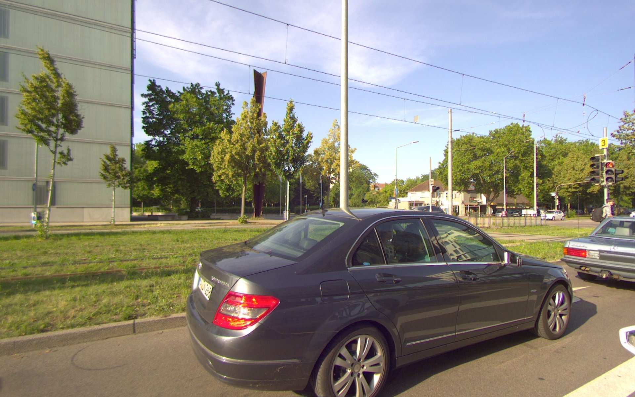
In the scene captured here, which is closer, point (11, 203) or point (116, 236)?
point (116, 236)

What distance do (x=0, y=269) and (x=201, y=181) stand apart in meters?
33.8

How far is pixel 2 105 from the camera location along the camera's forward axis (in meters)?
27.7

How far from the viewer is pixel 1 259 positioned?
25.1ft

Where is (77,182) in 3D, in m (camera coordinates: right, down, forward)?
(-22.46, -1.65, 30.18)

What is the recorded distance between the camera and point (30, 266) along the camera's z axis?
7.15 m

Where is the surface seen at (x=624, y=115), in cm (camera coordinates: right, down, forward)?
(1392, -376, 1487)

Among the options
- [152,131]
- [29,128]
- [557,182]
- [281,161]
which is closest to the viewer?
[29,128]

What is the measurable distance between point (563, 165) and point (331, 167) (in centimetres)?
4557

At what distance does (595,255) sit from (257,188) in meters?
37.8

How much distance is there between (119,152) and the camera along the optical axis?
31.8m

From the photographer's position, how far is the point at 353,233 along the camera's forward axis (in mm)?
2566

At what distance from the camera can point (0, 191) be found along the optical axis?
90.5 ft

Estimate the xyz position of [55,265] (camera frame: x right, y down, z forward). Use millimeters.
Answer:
(-5896, 1382, 7255)

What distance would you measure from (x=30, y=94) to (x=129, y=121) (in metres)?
23.1

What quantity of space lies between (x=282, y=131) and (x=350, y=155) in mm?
20516

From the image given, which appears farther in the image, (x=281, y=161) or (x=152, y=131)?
(x=152, y=131)

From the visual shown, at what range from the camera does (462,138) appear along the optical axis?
57.0 metres

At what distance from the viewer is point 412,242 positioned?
311 cm

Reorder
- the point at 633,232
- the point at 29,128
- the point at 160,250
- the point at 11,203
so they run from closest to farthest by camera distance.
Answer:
1. the point at 633,232
2. the point at 160,250
3. the point at 29,128
4. the point at 11,203

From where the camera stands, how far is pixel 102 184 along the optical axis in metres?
31.1

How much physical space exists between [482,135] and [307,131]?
5203cm

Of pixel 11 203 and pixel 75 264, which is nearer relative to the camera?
pixel 75 264
